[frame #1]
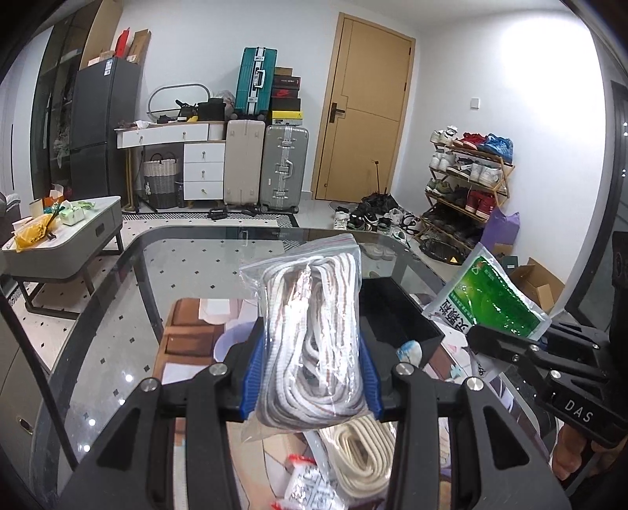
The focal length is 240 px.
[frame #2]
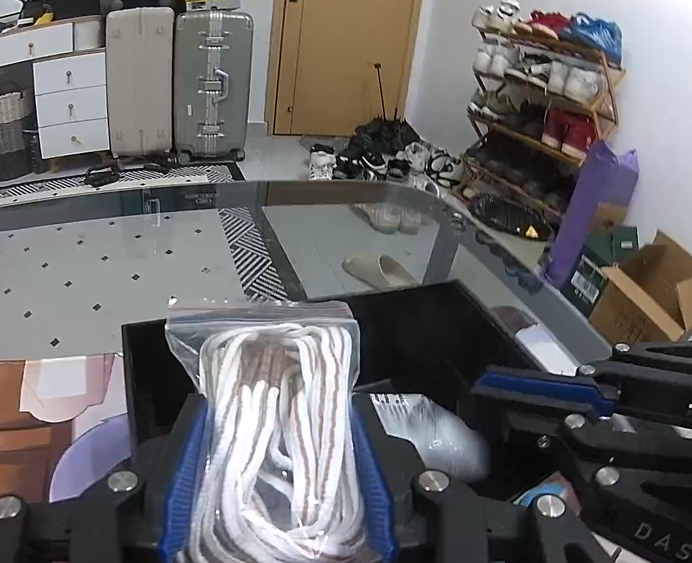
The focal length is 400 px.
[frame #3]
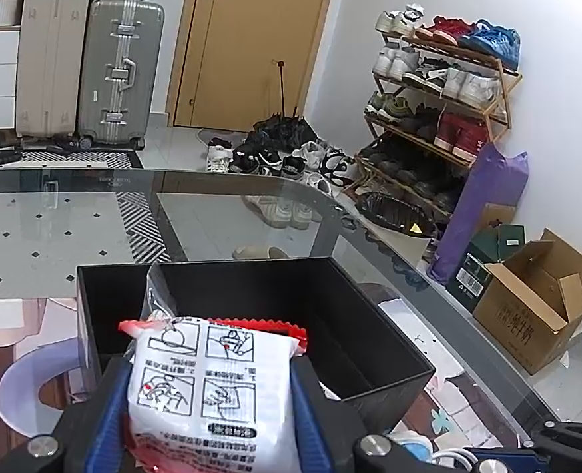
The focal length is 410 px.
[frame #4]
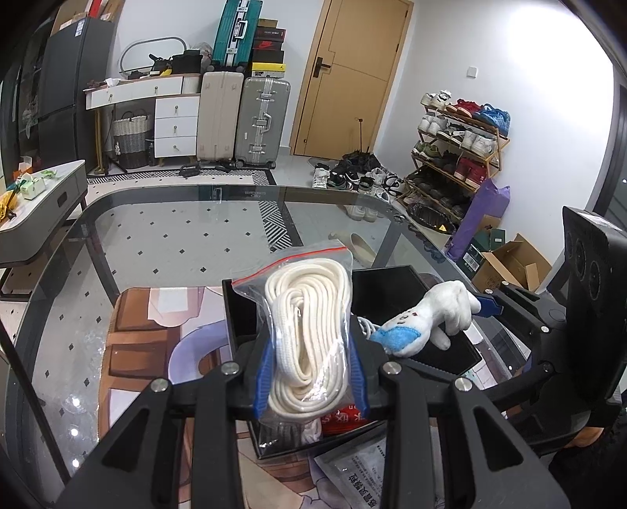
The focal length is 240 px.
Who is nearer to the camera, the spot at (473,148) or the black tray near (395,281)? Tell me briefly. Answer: The black tray near (395,281) is closest.
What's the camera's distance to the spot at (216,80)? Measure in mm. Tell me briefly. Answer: Estimated at 1224 millimetres.
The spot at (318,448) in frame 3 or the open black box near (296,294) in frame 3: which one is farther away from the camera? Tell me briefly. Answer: The more distant is the open black box near (296,294) in frame 3.
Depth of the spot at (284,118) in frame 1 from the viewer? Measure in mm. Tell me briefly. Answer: The camera is 1703 millimetres from the spot at (284,118) in frame 1.
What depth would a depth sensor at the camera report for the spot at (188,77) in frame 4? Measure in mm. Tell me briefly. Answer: 1156 millimetres or so.
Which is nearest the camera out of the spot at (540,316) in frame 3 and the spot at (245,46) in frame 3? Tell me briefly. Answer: Looks like the spot at (540,316) in frame 3.
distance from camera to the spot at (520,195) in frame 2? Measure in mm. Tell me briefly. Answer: About 1535 millimetres from the camera.
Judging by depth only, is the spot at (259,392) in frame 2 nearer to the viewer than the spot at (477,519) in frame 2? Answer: No.
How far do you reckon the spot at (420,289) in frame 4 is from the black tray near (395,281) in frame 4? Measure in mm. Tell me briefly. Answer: About 27 millimetres apart.
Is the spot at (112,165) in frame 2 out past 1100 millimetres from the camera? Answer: Yes.
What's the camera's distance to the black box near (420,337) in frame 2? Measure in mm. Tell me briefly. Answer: It's about 221 millimetres away.
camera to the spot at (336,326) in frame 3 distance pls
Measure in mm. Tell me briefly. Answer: Somewhere near 283 millimetres.
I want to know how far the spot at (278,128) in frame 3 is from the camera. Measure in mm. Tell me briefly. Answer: Approximately 2391 millimetres.
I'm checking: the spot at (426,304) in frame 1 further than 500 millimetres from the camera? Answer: No.
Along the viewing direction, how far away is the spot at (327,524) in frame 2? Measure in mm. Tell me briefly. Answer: Roughly 91 millimetres.
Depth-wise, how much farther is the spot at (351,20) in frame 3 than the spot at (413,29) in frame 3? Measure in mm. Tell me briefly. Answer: Around 743 millimetres deeper.
